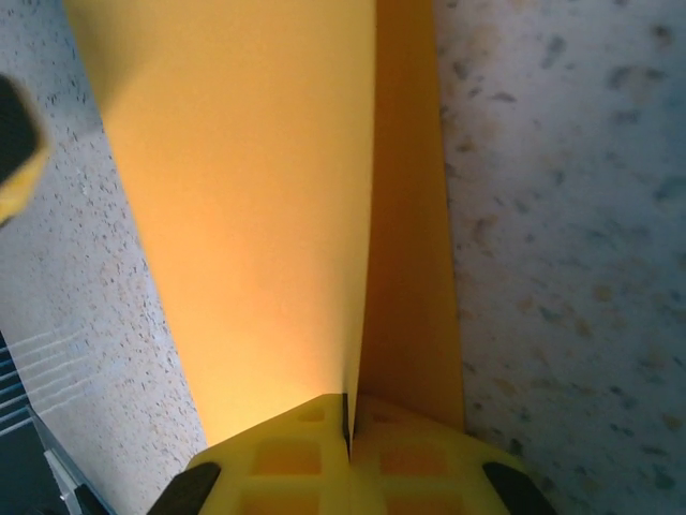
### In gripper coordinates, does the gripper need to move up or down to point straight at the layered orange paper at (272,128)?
Go up.

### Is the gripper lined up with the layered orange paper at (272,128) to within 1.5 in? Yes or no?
No.

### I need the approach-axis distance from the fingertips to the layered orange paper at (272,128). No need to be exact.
2 cm ahead.

